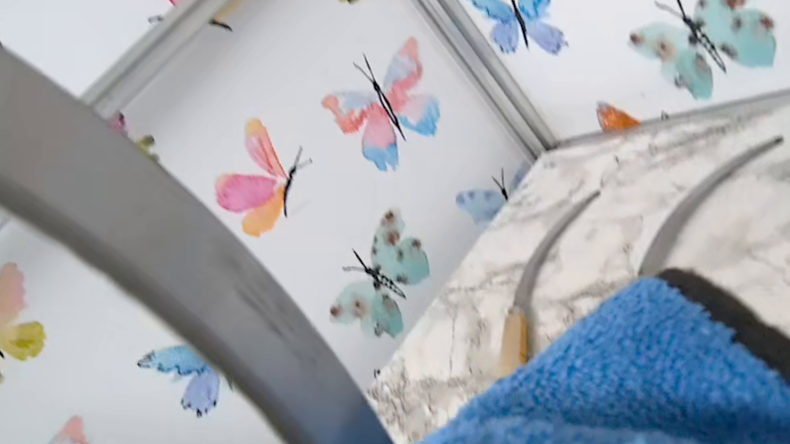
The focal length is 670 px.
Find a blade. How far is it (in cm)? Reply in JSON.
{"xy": [701, 193], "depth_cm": 54.7}
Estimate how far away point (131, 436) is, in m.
0.692
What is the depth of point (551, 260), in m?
0.644
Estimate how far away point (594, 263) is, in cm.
59.0
